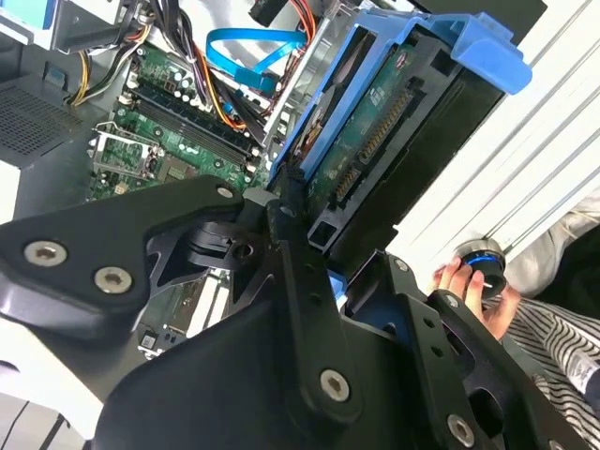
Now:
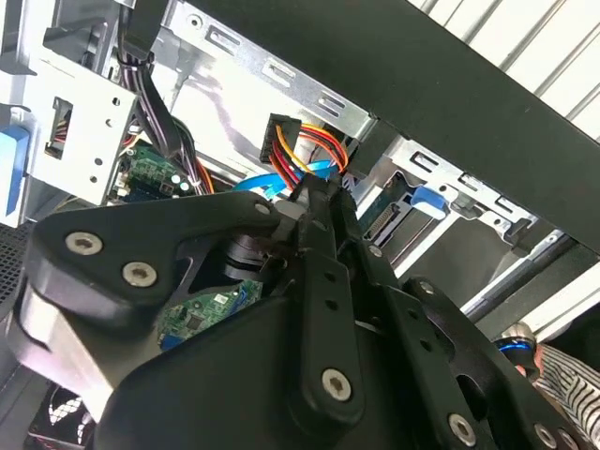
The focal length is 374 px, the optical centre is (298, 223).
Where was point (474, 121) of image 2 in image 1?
out of view
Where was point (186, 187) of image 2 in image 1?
[186, 83]
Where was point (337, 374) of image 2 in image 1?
on the gripper
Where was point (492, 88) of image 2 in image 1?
out of view
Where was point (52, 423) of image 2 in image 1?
hidden
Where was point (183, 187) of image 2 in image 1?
[184, 84]
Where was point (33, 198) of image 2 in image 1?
[62, 28]
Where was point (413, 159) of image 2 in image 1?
out of view
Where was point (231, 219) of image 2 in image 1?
on the gripper
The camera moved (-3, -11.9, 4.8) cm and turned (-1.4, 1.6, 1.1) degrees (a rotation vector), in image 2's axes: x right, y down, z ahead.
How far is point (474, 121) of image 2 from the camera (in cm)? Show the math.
Match in image 1: out of view, so can't triangulate
Depth ≈ 13.9 cm
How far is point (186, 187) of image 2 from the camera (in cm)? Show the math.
Match in image 1: (186, 83)
Lens distortion: small
With the camera's turn undone = (186, 83) rotated by (1.4, -1.6, -1.1) degrees = (171, 73)
Disparity in y = 73 - 187 = -114 px
Pixels from centre = 73 - 223 = -150 px
Depth = (focal length × move down - pixels from centre × move ahead) / disparity = (374 × (-11.9) - (-150) × 4.8) / (-114) = (-4450.6 - (-720)) / (-114) = -3730.6 / (-114) = 32.7 cm
